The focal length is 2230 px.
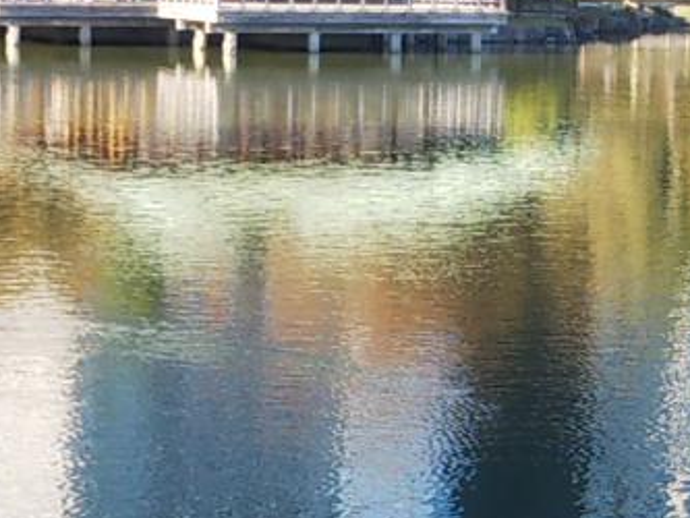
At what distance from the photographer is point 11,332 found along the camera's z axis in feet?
69.6

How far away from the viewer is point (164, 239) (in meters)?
26.8

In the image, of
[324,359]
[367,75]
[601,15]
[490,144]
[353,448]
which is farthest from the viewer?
[601,15]

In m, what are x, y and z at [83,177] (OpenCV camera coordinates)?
(-3.74, -1.17, 32.00)

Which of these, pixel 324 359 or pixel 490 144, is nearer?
pixel 324 359

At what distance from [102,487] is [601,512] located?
11.7ft

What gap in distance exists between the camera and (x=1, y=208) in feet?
95.0

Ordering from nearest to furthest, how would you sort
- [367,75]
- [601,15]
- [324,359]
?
[324,359]
[367,75]
[601,15]

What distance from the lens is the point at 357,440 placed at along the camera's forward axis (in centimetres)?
1735

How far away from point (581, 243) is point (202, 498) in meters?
11.8

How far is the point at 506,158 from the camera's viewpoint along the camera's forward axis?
34809 mm

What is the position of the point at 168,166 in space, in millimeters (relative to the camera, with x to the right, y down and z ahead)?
(-2623, -1369, 33260)

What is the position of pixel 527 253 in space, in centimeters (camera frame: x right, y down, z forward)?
(212, -6, 2599)

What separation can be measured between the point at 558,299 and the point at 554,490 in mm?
7178

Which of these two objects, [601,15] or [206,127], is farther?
[601,15]

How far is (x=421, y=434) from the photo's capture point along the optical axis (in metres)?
17.6

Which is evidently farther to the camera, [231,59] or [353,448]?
[231,59]

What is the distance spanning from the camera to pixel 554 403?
61.1 ft

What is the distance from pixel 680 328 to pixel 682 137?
16.2 m

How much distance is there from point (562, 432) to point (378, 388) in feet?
6.57

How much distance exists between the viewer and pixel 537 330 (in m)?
21.6

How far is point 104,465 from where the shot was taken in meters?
16.6

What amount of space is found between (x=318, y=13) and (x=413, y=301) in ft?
101
